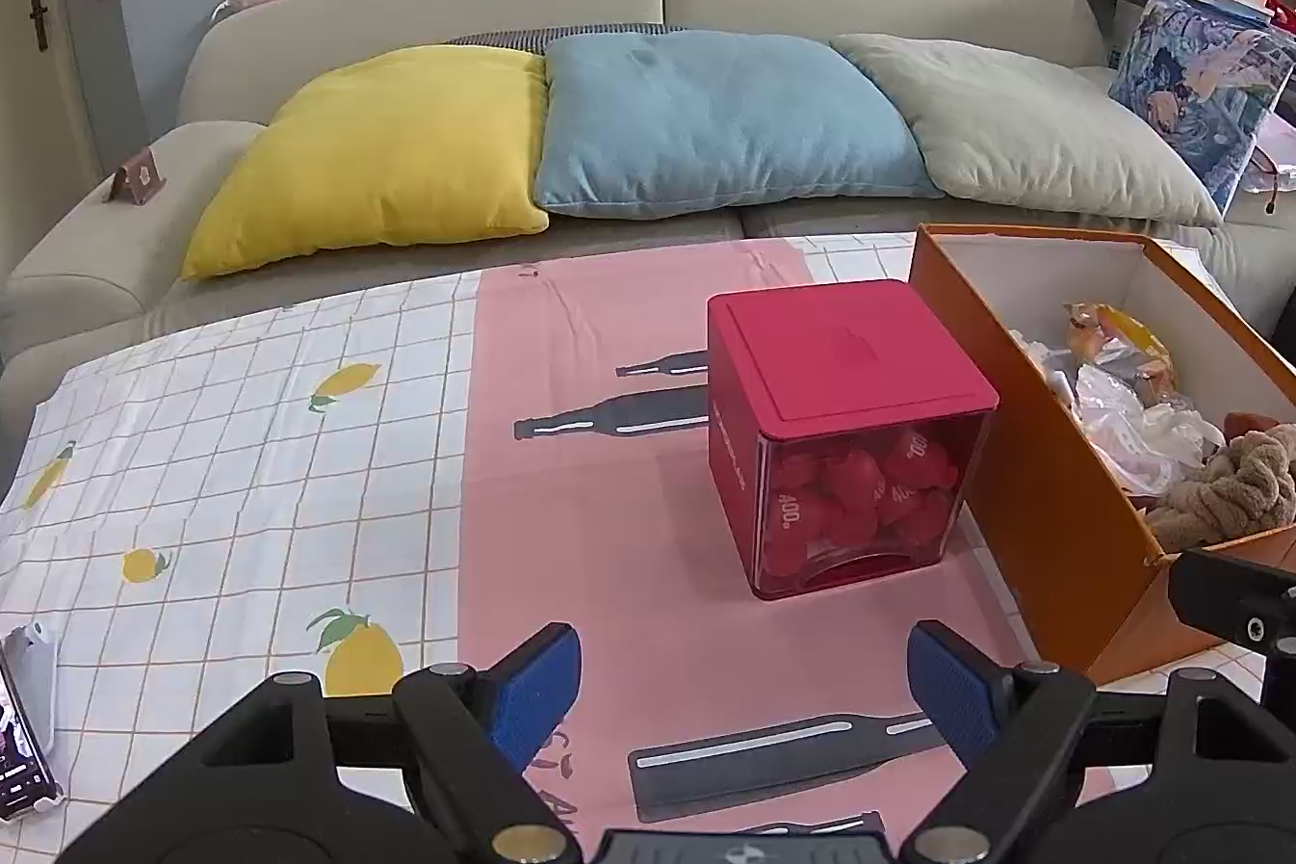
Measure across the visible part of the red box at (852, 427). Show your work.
Real size ≈ 16.0 cm
Edges: (838, 284), (868, 577)
Size in pixels = √((868 − 838)² + (577 − 284)²) = 295 px
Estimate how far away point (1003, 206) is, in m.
0.760
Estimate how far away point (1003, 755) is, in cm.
7.4
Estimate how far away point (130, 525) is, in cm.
38.2
